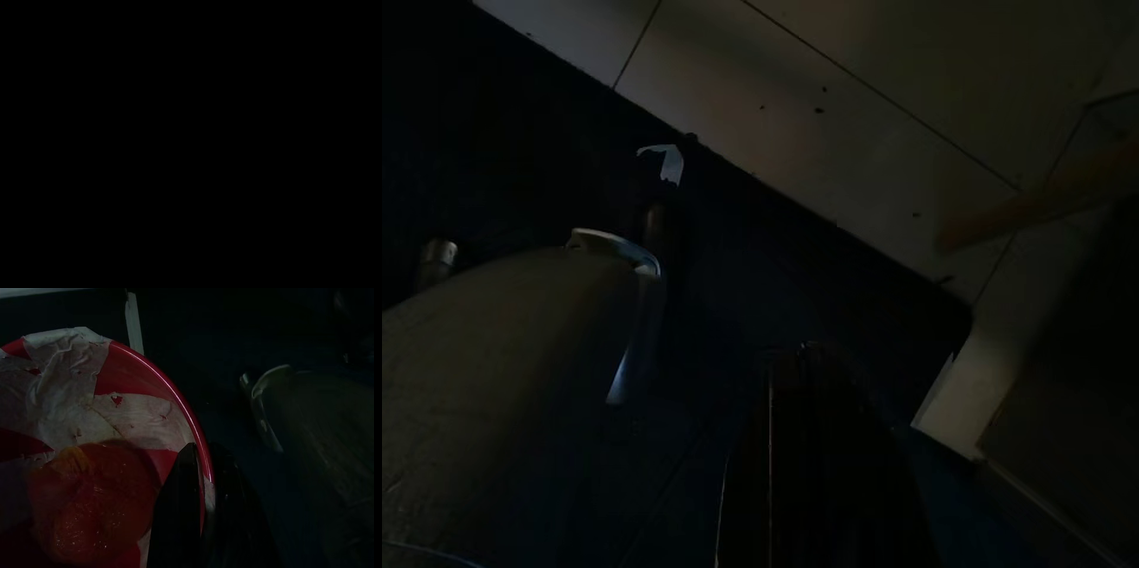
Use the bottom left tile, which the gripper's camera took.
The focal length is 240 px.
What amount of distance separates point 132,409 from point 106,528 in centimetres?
6.4

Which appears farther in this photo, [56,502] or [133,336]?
[133,336]

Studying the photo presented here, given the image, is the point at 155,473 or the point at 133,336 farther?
the point at 133,336

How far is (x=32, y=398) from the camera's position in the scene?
0.125 m

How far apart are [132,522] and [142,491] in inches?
0.65

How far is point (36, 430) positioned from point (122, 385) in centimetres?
6.2

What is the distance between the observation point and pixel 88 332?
92mm

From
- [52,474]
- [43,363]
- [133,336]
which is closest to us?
[43,363]

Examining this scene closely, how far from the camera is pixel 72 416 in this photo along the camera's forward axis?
141 millimetres

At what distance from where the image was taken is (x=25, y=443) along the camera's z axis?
140 millimetres

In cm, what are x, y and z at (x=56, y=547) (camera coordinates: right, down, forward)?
(-6.7, 6.1, 12.0)

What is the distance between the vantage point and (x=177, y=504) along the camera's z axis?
0.069 meters

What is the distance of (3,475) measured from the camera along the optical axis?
0.436 ft

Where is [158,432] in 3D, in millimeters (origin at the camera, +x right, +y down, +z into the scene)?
(-18, 3, 139)

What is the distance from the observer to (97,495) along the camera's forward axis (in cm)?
12.4

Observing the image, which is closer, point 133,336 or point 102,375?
point 102,375

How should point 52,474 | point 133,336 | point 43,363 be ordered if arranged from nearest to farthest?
point 43,363 < point 52,474 < point 133,336

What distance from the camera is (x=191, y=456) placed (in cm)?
8.4

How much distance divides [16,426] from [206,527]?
12.2 centimetres

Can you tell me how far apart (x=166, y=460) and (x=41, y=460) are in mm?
76

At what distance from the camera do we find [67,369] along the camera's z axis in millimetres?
113

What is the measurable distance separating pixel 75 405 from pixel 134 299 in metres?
0.604

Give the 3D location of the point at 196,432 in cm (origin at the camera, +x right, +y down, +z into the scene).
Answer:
(0.3, 0.2, 8.4)
